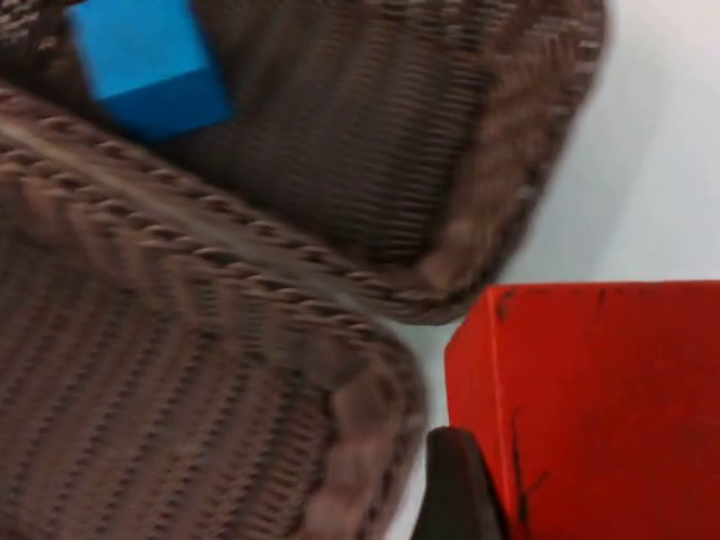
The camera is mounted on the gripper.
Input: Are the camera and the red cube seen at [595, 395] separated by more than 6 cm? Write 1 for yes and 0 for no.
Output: 1
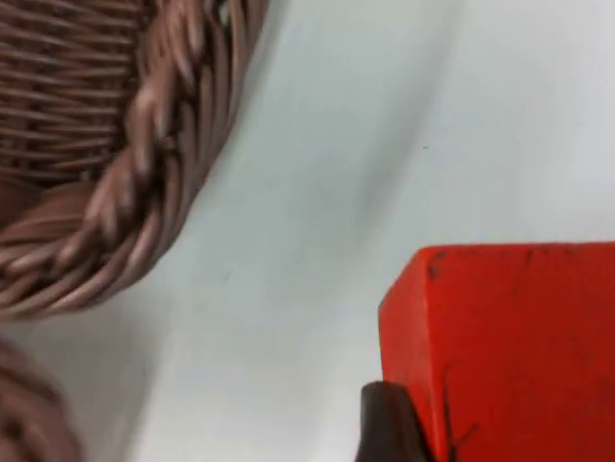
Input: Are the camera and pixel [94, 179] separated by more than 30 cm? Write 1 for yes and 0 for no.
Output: 0
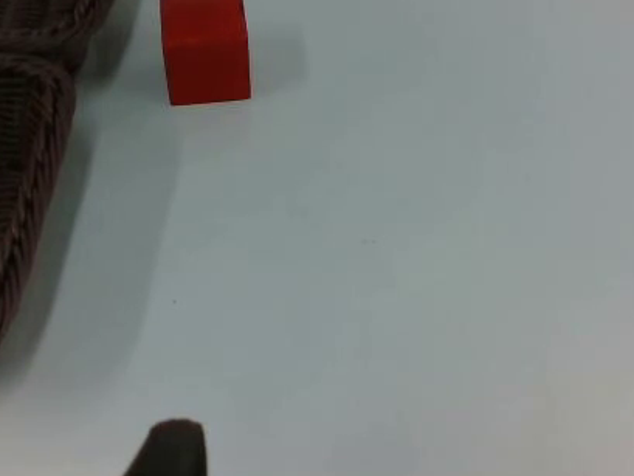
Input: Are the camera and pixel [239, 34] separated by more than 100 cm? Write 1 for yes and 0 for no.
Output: 0
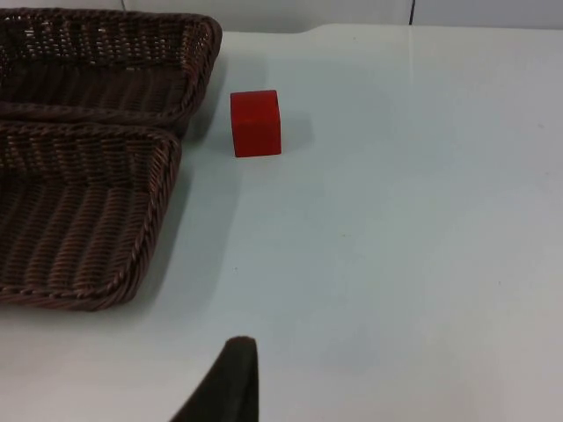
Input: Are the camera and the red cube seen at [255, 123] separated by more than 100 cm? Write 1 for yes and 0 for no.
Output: 0
